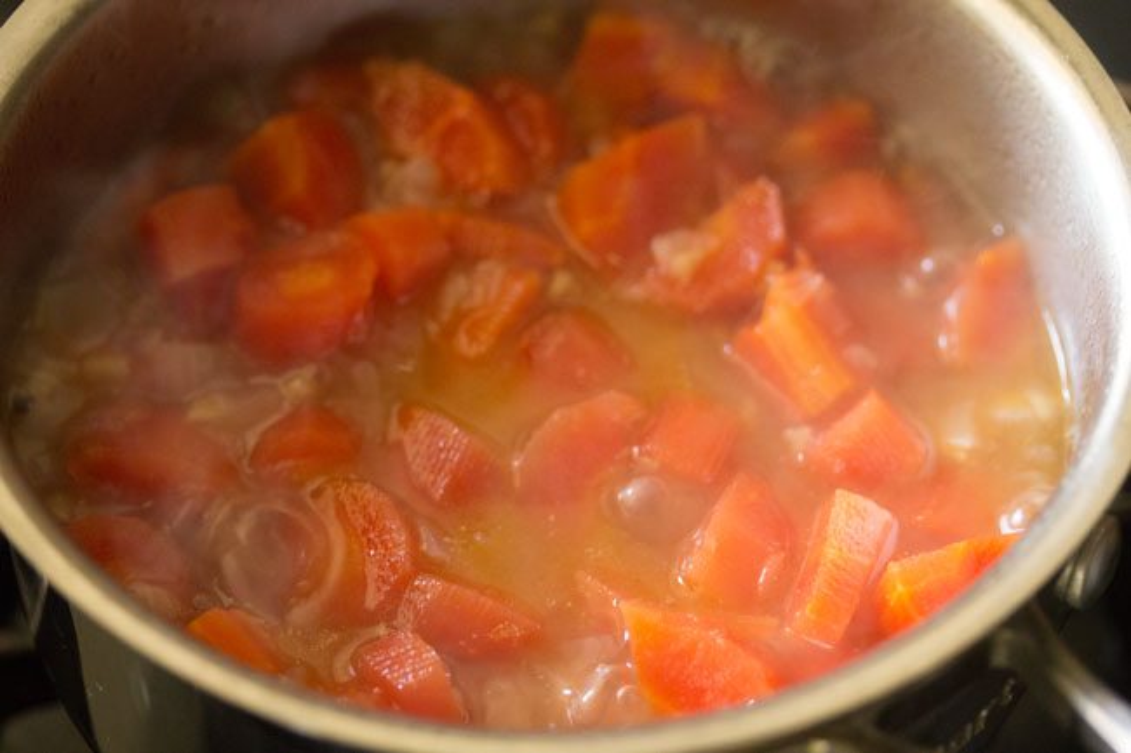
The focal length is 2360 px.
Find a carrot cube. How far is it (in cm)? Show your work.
Position in the image: (839, 566)
Edges: (806, 639), (869, 499)
Size in pixels = √((869 - 806)² + (639 - 499)²) = 154 px
Real size ≈ 2.4 cm
Distance = focal length × real size / size in pixels = 2360 × 2.4 / 154 = 36.8 cm
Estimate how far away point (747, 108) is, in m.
0.434
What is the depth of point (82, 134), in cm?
39.5
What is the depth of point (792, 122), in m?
0.435
